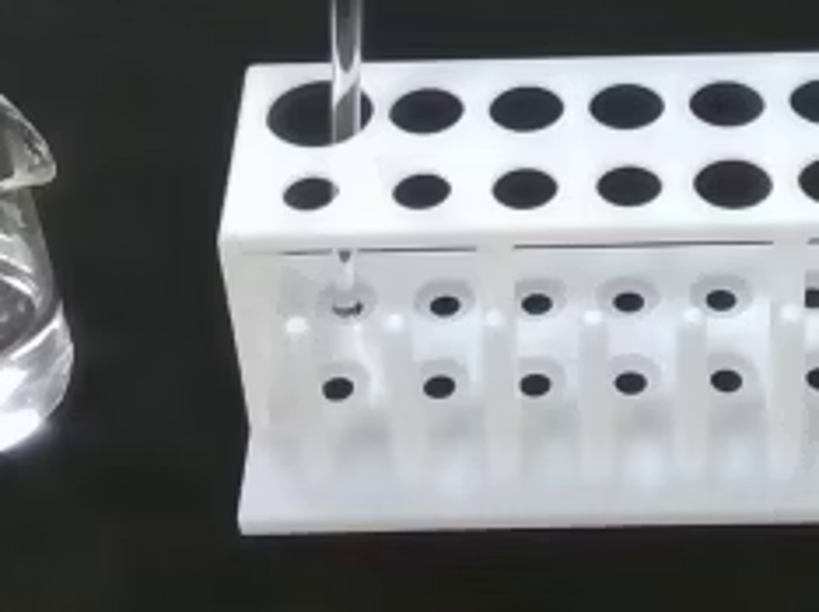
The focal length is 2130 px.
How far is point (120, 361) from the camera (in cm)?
65.5
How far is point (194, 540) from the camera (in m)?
0.604
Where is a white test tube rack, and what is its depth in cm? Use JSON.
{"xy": [638, 281], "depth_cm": 58.3}
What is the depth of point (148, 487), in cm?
61.8
